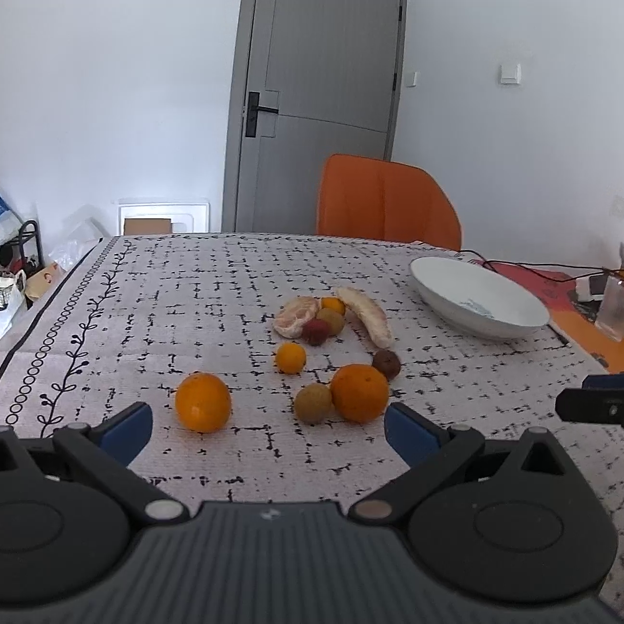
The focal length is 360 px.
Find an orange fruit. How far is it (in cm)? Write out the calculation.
Location: (202, 399)
Opposite edges: (203, 372), (203, 432)
Apparent span = 432 - 372 = 60 px
Real span ≈ 3.7 cm
Depth = focal length · real span / apparent span = 360 · 3.7 / 60 = 22.2 cm
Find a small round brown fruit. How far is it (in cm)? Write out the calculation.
Location: (386, 360)
Opposite edges: (375, 353), (399, 373)
Apparent span = √((399 - 375)² + (373 - 353)²) = 31 px
Real span ≈ 2.6 cm
Depth = focal length · real span / apparent span = 360 · 2.6 / 31 = 30.2 cm
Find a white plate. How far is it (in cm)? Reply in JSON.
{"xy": [477, 300], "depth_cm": 44.8}
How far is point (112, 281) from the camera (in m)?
0.402
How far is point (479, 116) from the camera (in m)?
1.043
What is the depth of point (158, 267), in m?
0.450
